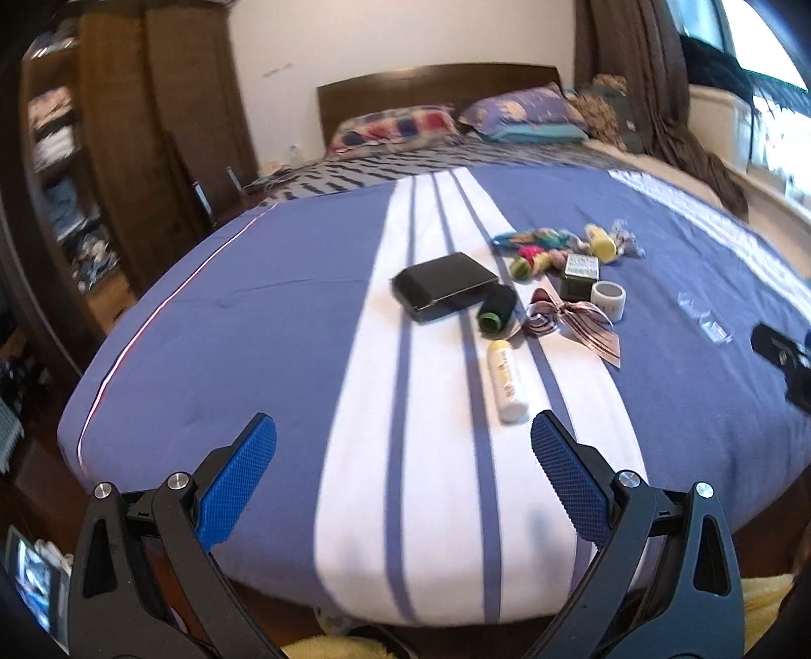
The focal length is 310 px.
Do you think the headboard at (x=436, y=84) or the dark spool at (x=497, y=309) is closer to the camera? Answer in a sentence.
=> Of the headboard at (x=436, y=84) and the dark spool at (x=497, y=309), nearest the camera position is the dark spool.
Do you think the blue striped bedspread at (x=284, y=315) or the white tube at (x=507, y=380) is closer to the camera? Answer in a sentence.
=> Looking at the blue striped bedspread at (x=284, y=315) and the white tube at (x=507, y=380), the camera sits closer to the white tube.
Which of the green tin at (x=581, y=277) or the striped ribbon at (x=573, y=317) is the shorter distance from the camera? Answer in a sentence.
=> Of the green tin at (x=581, y=277) and the striped ribbon at (x=573, y=317), nearest the camera position is the striped ribbon.
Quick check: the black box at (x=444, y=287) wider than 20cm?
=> no
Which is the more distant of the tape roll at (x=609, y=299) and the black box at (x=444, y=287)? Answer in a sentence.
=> Of the tape roll at (x=609, y=299) and the black box at (x=444, y=287), the more remote from the camera is the black box.
